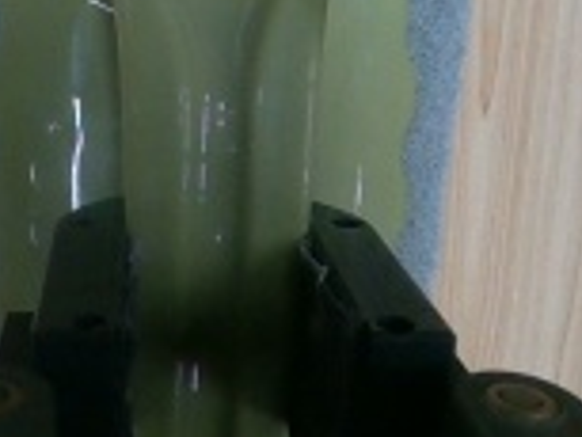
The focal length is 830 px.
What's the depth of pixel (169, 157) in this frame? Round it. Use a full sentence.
Seen from the camera, pixel (169, 157) lies at a depth of 4 inches.
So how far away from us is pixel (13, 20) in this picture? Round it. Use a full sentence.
The distance from the camera to pixel (13, 20) comes out to 4 inches.
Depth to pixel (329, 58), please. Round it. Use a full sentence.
The distance from the camera to pixel (329, 58) comes out to 4 inches.
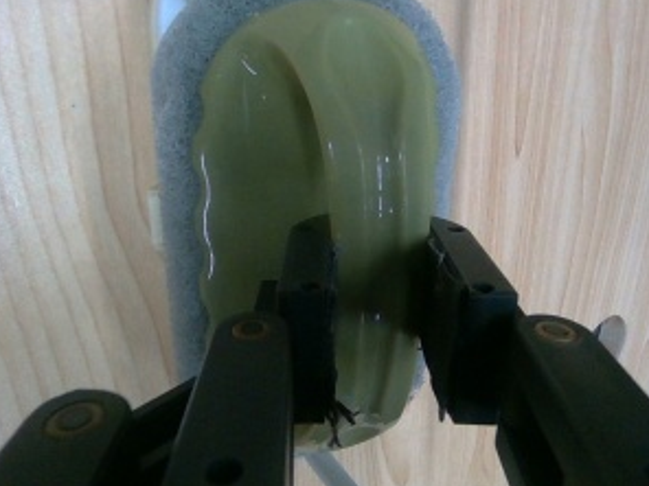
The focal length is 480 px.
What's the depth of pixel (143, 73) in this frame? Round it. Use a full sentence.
Seen from the camera, pixel (143, 73) lies at a depth of 5 inches.
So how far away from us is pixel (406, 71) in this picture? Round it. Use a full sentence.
The distance from the camera to pixel (406, 71) comes out to 4 inches.
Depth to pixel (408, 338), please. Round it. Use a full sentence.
The distance from the camera to pixel (408, 338) comes out to 4 inches.
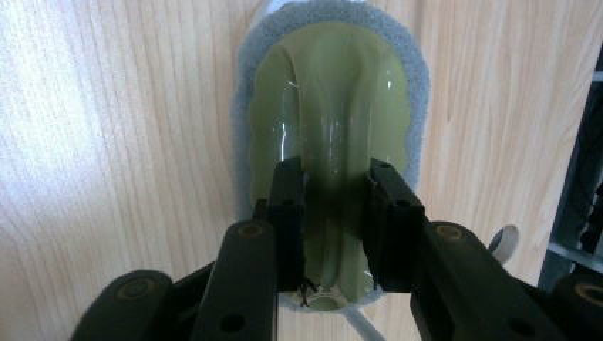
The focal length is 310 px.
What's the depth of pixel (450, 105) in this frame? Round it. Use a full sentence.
Seen from the camera, pixel (450, 105) lies at a depth of 9 inches.
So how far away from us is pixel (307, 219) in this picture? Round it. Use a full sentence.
The distance from the camera to pixel (307, 219) comes out to 4 inches.
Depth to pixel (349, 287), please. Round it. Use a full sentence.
The distance from the camera to pixel (349, 287) comes out to 4 inches.
